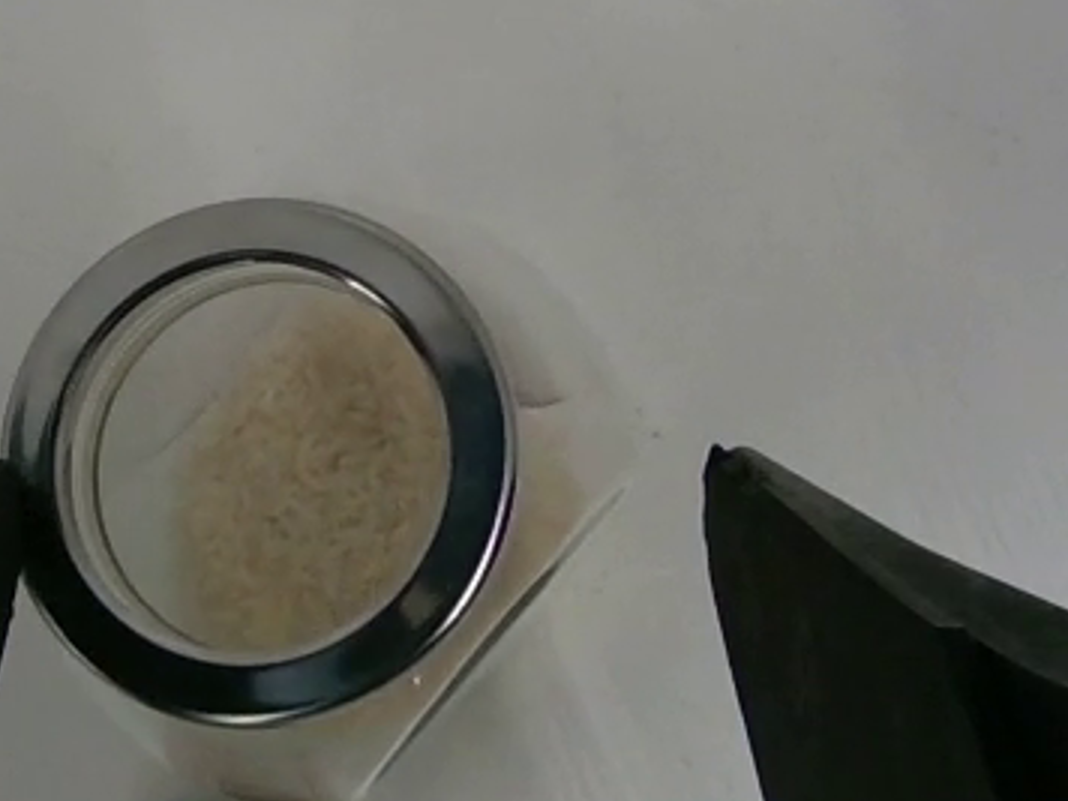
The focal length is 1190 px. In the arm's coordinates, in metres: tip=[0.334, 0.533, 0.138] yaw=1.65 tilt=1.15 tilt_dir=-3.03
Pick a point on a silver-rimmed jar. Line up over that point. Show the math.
Silver-rimmed jar: at (310, 466)
Going straight down, the gripper lands at: (421, 556)
Error right in the image ≈ -0.023 m
Error up in the image ≈ 0.020 m
Image right, in the arm's axes = (cos(yaw), sin(yaw)) = (cos(1.65), sin(1.65)) = (-0.079, 0.997)
Image up, in the arm's axes = (-sin(yaw), cos(yaw)) = (-0.997, -0.079)
Move = error right × image right + error up × image up = -0.023 × (-0.079, 0.997) + 0.020 × (-0.997, -0.079) = (-0.018, -0.025) m
New position = tip + move = (0.334, 0.533) + (-0.018, -0.025) = (0.316, 0.508) m
Length of the move = √((-0.018)² + (-0.025)²) = 0.031 m
Already lined up (within 0.02 m)? 0.031 ≥ 0.02, so no
